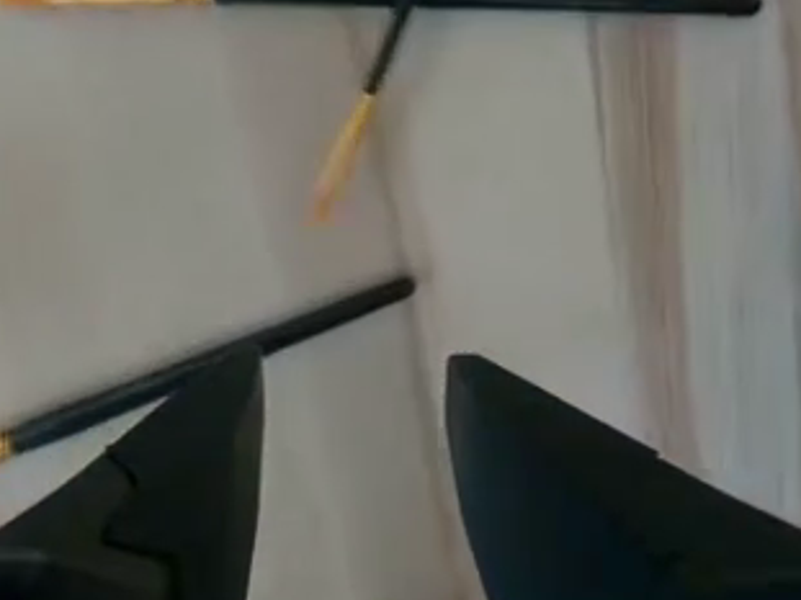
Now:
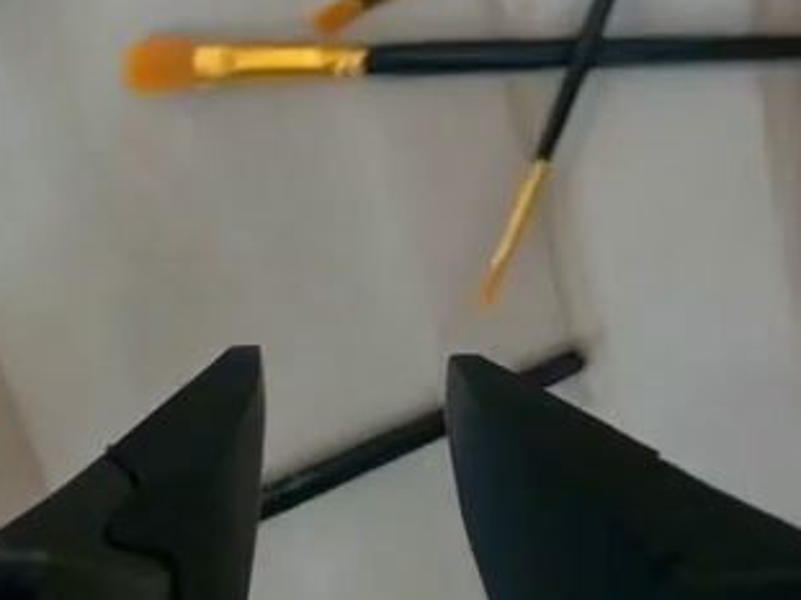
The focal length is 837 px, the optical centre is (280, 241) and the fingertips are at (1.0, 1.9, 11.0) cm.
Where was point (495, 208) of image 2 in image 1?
[323, 132]
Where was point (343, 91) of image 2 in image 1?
[191, 16]
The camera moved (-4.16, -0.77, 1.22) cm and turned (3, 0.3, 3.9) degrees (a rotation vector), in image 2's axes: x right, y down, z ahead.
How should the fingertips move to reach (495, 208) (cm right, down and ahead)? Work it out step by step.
Match in image 1: (323, 132)
Lens distortion: small
With the camera's turn undone = (323, 132) rotated by (-3, -0.3, -3.9) degrees = (312, 174)
Disparity in x = 312 - 495 = -183 px
Pixels from centre = 312 - 280 = 32 px
Depth = (focal length * move right - pixels from centre * move ahead) / disparity = (837 * (-4.16) - 32 * 1.22) / (-183) = (-3481.92 - 39.04) / (-183) = -3520.96 / (-183) = 19.2 cm
Right of the camera = (x - centre x) * depth / focal length = (495 - 280) * 19.2 / 837 = 4.9 cm
Down from the camera = (y - centre y) * depth / focal length = (208 - 241) * 19.2 / 837 = -0.8 cm
From the fingertips = (right, down, depth) - fingertips = (4.9, -0.8, 19.2) - (1.0, 1.9, 11.0) = (3.9, -2.7, 8.2) cm
Between the fingers? no
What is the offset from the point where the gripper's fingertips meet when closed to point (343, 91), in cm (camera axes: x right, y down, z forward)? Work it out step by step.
Match in image 1: (191, 16)
Lens distortion: small
With the camera's turn undone = (191, 16) rotated by (-3, -0.3, -3.9) degrees = (174, 69)
Disparity in x = 174 - 343 = -169 px
Pixels from centre = 174 - 280 = -106 px
Depth = (focal length * move right - pixels from centre * move ahead) / disparity = (837 * (-4.16) - (-106) * 1.22) / (-169) = (-3481.92 - (-129.32)) / (-169) = -3352.6 / (-169) = 19.8 cm
Right of the camera = (x - centre x) * depth / focal length = (343 - 280) * 19.8 / 837 = 1.5 cm
Down from the camera = (y - centre y) * depth / focal length = (91 - 241) * 19.8 / 837 = -3.5 cm
From the fingertips = (right, down, depth) - fingertips = (1.5, -3.5, 19.8) - (1.0, 1.9, 11.0) = (0.5, -5.4, 8.8) cm
Between the fingers? no
